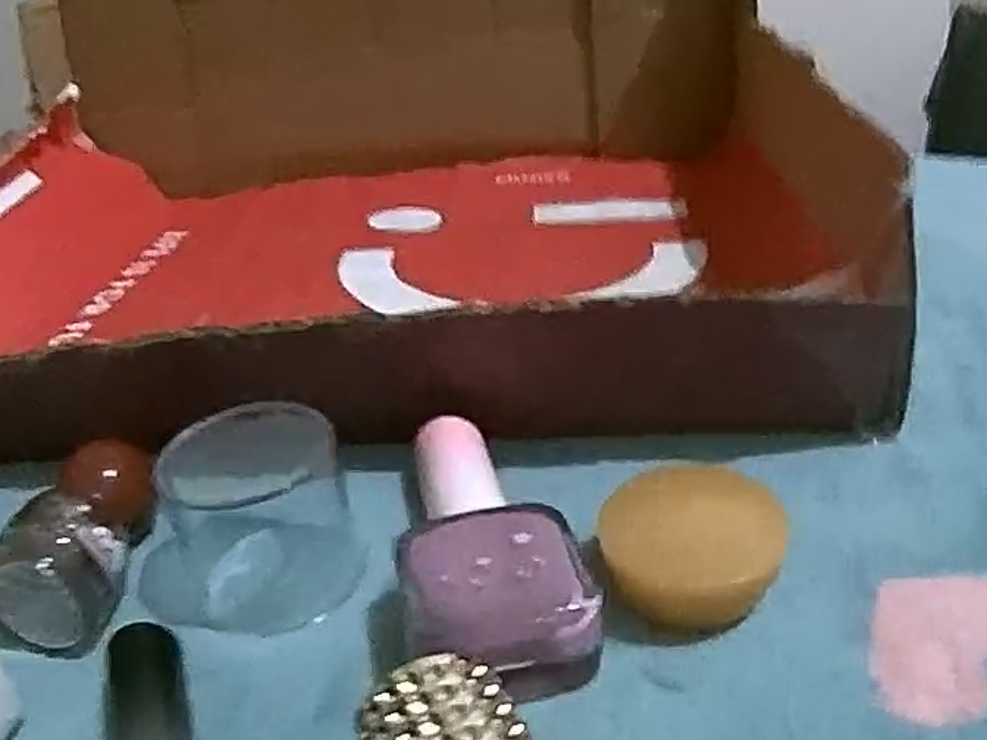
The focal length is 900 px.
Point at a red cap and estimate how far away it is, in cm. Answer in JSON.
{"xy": [110, 479], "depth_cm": 18.6}
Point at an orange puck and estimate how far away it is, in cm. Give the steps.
Location: (695, 558)
Edge pixels: (597, 549), (786, 549)
Size in pixels = 786 - 597 = 189 px
Physical size ≈ 3.6 cm
Depth = focal length × physical size / size in pixels = 900 × 3.6 / 189 = 17.1 cm
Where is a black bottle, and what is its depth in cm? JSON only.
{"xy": [147, 701], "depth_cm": 13.9}
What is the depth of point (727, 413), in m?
0.22
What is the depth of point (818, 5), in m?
1.24
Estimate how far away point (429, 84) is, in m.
0.40
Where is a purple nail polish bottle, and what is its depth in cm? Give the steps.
Location: (503, 583)
Edge pixels: (396, 541), (592, 576)
Size in pixels = √((592 - 396)² + (576 - 541)²) = 199 px
Physical size ≈ 3.8 cm
Depth = focal length × physical size / size in pixels = 900 × 3.8 / 199 = 17.2 cm
